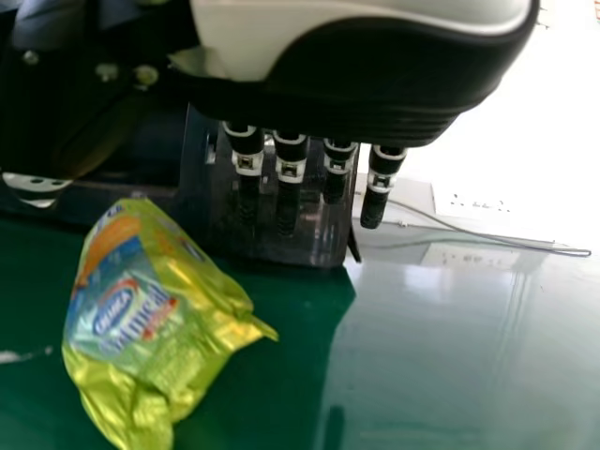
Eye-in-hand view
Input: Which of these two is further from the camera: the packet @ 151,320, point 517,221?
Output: That would be point 517,221.
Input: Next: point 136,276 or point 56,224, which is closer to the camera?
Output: Point 136,276 sits closer.
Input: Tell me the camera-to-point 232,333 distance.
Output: Roughly 0.085m.
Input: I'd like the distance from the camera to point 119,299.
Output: Looks like 0.079m.
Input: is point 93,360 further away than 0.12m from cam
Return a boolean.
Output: false
